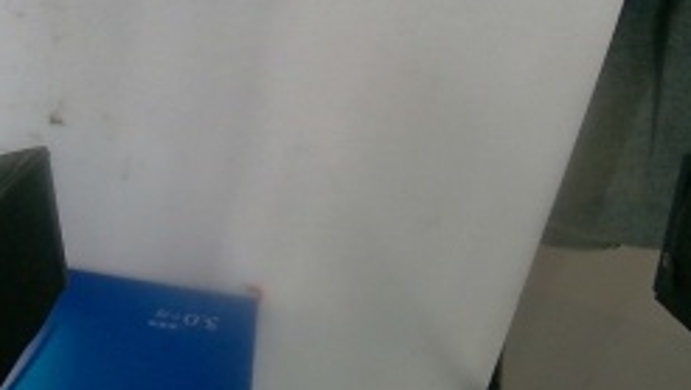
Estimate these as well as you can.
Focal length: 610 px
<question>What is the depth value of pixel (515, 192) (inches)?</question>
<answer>approximately 12.7 inches</answer>
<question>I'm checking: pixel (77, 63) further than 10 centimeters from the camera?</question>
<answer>yes</answer>
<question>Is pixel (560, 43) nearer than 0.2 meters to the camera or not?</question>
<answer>no</answer>
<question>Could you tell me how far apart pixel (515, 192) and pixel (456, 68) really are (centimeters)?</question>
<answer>approximately 7.4 centimeters</answer>
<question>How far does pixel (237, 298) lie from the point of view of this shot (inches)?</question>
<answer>approximately 12.8 inches</answer>
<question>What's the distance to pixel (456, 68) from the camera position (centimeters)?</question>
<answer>approximately 29.4 centimeters</answer>
